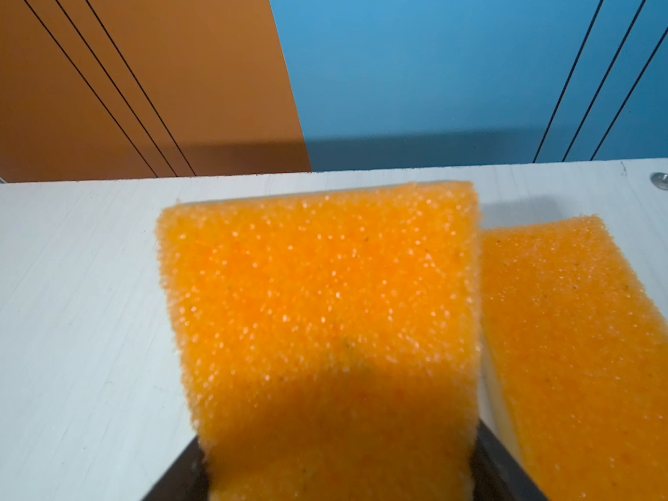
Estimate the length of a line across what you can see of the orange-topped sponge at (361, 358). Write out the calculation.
Actual span ≈ 6.3 cm
Edges: (181, 360), (478, 357)
Span in the image = √((478 - 181)² + (360 - 357)²) = 297 px
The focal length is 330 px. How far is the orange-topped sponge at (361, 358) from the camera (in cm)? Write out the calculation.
Depth = focal length · actual span / span in the image = 330 · 6.3 / 297 = 7.0 cm
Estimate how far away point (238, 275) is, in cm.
6.5
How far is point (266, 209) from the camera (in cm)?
6.6
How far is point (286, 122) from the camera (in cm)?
44.7
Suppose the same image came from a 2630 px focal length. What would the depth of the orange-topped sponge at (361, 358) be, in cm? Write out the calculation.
Depth = focal length · actual span / span in the image = 2630 · 6.3 / 297 = 55.8 cm
